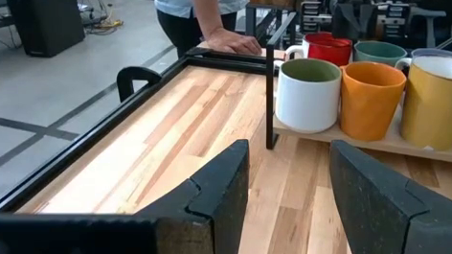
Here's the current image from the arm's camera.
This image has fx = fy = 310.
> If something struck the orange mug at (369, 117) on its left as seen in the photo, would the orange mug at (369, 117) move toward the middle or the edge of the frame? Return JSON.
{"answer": "the edge"}
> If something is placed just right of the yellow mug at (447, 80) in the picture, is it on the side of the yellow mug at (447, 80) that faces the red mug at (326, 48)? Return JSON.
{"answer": "no"}
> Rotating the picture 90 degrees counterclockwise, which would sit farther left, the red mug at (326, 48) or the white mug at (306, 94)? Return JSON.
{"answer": "the red mug"}
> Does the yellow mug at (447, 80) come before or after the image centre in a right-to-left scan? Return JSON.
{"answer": "before"}
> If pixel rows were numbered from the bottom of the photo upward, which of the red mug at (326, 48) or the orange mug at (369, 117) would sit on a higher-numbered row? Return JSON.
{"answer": "the red mug"}
